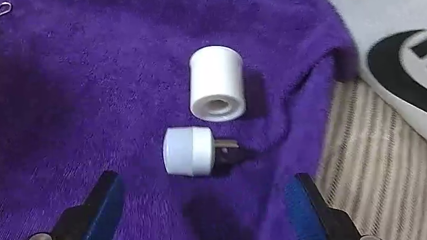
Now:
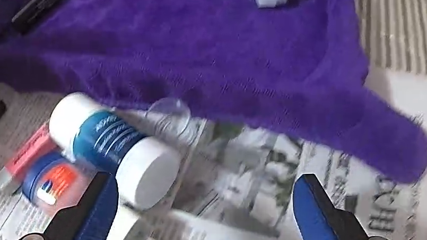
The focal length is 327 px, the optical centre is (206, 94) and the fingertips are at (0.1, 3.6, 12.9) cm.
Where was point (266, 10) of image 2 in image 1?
[178, 178]
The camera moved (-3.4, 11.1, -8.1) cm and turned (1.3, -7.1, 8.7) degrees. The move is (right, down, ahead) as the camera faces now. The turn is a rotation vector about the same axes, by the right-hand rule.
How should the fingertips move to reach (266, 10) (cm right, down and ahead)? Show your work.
Match in image 1: (178, 178)
Lens distortion: small
Corrected for the turn = (178, 178) rotated by (-1.3, 7.1, -8.7) degrees = (232, 186)
Shift in y = 186 − 10 = 176 px
Pixels from centre = 186 − 94 = 92 px
Depth = (focal length × move down − pixels from centre × move ahead) ÷ shift = (327 × 11.1 − 92 × (-8.1)) ÷ 176 = (3629.7 − (-745.2)) ÷ 176 = 4374.9 ÷ 176 = 24.9 cm
Right of the camera ≈ 4.7 cm
Down from the camera ≈ -6.7 cm
Offset = (right, down, depth) − fingertips = (4.7, -6.7, 24.9) − (0.1, 3.6, 12.9) = (4.6, -10.3, 12.0) cm
If I closed now, would that point be between the fingertips? no
